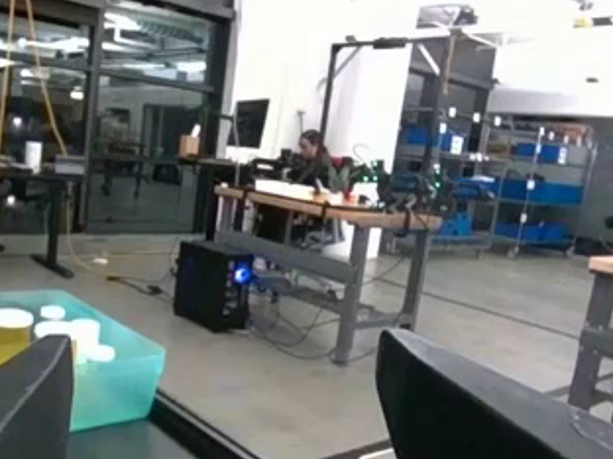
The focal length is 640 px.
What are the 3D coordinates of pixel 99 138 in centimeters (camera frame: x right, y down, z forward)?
(-179.3, -80.0, 535.9)

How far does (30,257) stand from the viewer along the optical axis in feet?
15.56

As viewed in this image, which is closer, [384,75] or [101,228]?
[384,75]

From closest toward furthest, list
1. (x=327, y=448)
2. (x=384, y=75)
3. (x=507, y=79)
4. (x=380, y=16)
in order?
1. (x=327, y=448)
2. (x=384, y=75)
3. (x=380, y=16)
4. (x=507, y=79)

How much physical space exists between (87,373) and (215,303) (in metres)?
3.22

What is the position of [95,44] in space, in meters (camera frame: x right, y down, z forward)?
(-1.768, -1.568, 5.200)

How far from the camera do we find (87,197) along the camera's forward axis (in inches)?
210.78

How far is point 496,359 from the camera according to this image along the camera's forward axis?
3.91 m

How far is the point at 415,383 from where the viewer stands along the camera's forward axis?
10.0 centimetres

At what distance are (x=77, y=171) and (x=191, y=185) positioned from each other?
1693mm

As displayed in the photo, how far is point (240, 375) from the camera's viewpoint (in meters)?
3.09

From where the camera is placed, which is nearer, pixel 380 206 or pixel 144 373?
pixel 144 373

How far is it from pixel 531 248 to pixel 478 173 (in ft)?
2.82

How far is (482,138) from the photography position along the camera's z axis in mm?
6076

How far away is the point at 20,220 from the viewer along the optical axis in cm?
489.9

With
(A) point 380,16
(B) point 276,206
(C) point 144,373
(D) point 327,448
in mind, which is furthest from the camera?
(A) point 380,16

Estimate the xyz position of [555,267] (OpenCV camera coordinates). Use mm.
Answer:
(2319, 377, 6649)

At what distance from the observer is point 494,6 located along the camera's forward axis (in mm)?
5664

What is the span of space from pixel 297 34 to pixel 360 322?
10.228 feet

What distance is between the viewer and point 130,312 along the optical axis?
12.493 ft

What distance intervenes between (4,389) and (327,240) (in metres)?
3.92

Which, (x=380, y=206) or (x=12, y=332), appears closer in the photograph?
(x=12, y=332)

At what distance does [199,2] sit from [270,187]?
2.74m
